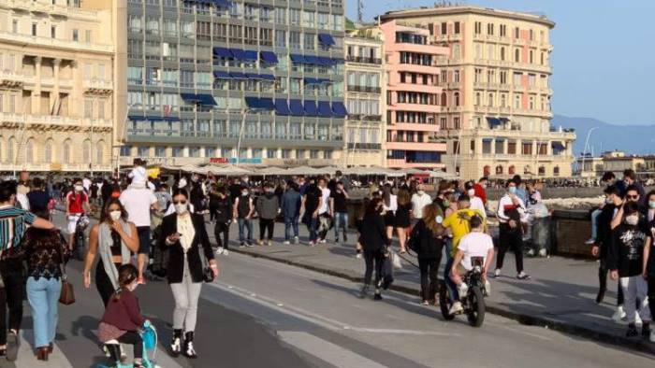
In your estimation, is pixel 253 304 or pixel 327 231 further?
pixel 327 231

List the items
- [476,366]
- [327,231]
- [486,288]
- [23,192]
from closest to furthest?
[476,366] → [486,288] → [23,192] → [327,231]

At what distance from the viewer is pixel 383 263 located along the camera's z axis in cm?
2012

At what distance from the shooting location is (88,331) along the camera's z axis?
603 inches

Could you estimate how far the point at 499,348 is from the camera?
14742mm

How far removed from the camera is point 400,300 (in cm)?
2033

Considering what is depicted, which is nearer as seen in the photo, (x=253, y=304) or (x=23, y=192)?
(x=253, y=304)

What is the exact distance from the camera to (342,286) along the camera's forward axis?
23.1 m

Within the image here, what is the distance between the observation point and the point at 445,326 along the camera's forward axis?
16812 mm

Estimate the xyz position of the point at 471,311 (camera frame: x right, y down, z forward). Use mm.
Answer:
(1875, 1668, 16797)

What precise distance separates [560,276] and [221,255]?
10.3 metres

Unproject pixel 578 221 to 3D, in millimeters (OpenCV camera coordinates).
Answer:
(5306, 800, 27172)

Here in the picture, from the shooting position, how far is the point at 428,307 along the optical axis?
755 inches

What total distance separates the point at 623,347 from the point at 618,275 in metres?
0.92

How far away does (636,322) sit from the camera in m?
15.7

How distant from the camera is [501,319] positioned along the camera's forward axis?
1792 cm

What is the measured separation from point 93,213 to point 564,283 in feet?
82.2

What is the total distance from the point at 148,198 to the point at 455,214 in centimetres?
551

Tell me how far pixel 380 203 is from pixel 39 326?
8.17 metres

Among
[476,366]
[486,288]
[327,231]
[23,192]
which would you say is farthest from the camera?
[327,231]

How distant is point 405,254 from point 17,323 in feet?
56.2

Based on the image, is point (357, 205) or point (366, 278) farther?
point (357, 205)

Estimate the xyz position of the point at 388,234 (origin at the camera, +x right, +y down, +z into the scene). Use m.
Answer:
(1.01, 0.84, 21.30)
